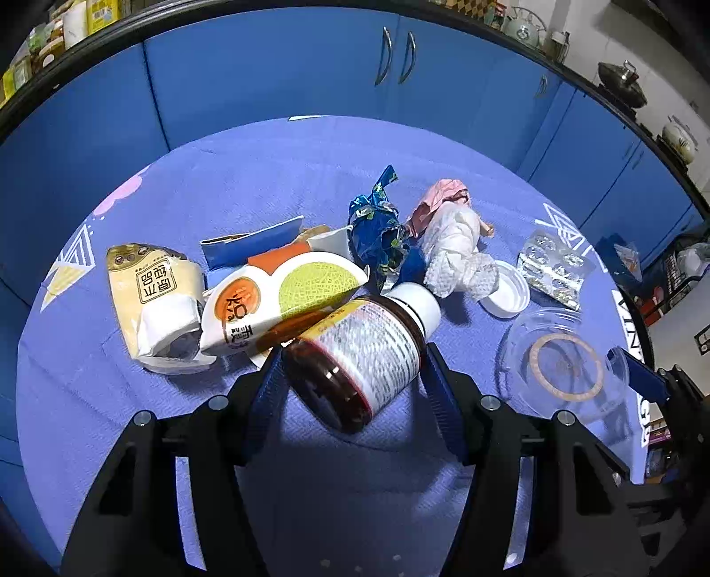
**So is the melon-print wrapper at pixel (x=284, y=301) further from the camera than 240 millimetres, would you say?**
No.

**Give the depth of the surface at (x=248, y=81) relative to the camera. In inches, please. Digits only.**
10.2

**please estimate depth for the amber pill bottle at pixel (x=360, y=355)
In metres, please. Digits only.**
0.090

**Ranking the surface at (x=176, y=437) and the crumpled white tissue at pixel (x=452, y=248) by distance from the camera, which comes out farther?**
crumpled white tissue at pixel (x=452, y=248)

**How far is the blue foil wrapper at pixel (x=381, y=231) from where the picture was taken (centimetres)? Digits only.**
13.6

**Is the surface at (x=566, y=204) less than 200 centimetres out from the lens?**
Yes.

